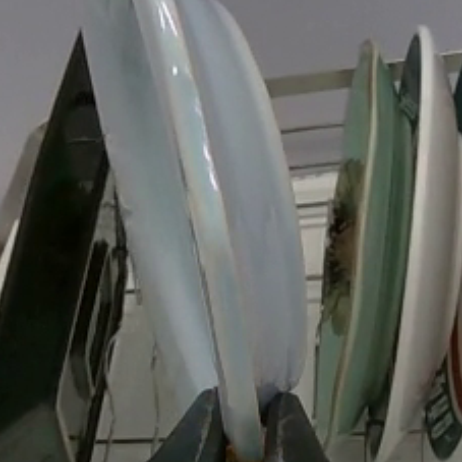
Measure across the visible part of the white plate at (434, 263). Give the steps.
Actual size ≈ 14.4 cm
Edge pixels: (408, 431), (441, 58)
Size in pixels = √((441 - 408)² + (431 - 58)²) = 374 px
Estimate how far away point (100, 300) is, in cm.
33.3
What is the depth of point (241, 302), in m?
0.119
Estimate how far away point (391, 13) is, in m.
0.473
